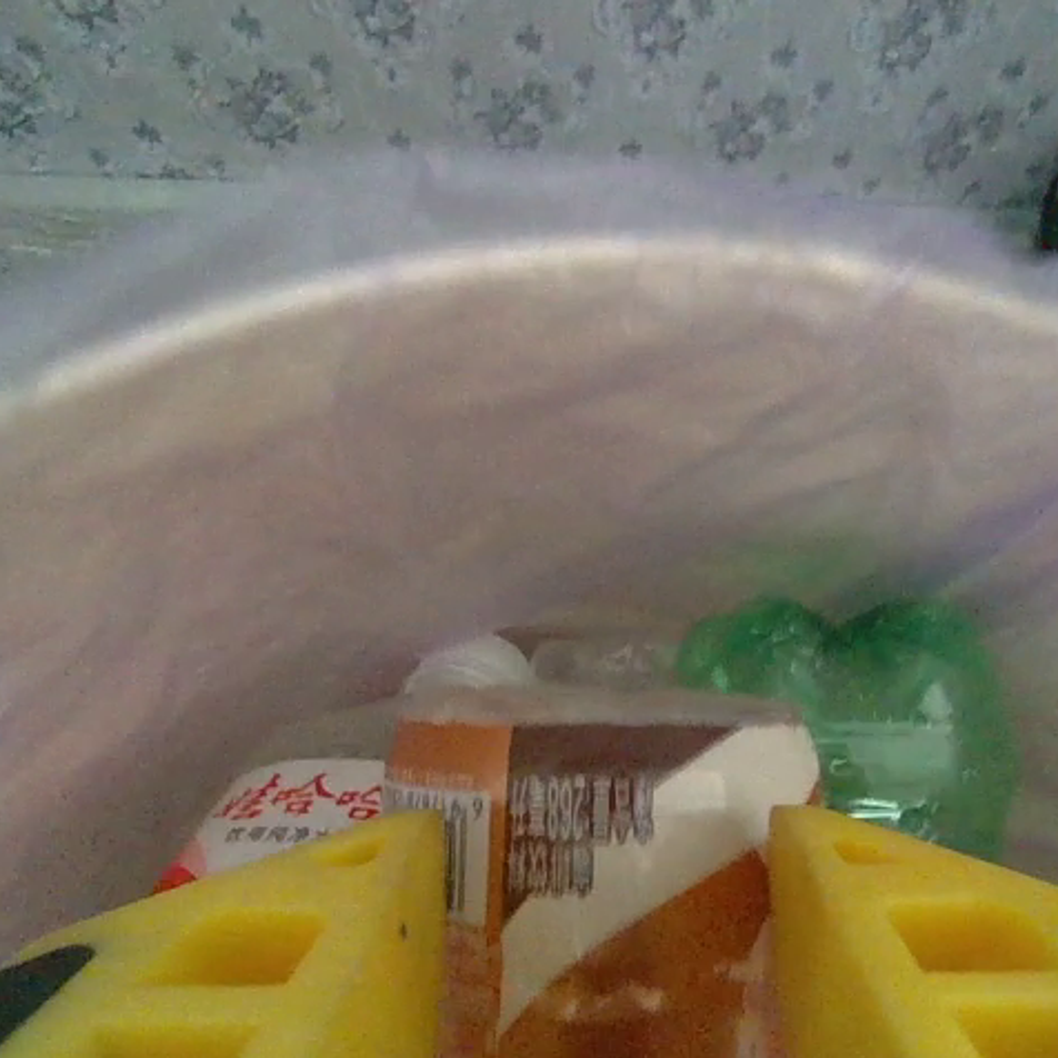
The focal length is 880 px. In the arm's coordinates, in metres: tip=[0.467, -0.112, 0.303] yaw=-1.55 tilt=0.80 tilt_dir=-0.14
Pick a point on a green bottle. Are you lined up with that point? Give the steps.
Green bottle: pixel (894, 687)
Where the gripper would land if lowered vertically: (603, 862)
Offset right in the image ≈ 0.052 m
Offset up in the image ≈ 0.025 m
Image right, in the arm's axes = (cos(yaw), sin(yaw)) = (cos(-1.55), sin(-1.55)) = (0.021, -1.000)
Image up, in the arm's axes = (-sin(yaw), cos(yaw)) = (1.000, 0.021)
Move = offset right × image right + offset up × image up = 0.052 × (0.021, -1.000) + 0.025 × (1.000, 0.021) = (0.026, -0.051) m
Target = tip + move = (0.467, -0.112) + (0.026, -0.051) = (0.493, -0.163) m
Length of the move = √(0.026² + (-0.051)²) = 0.057 m
Lined up (within 0.02 m)? 0.057 ≥ 0.02, so no
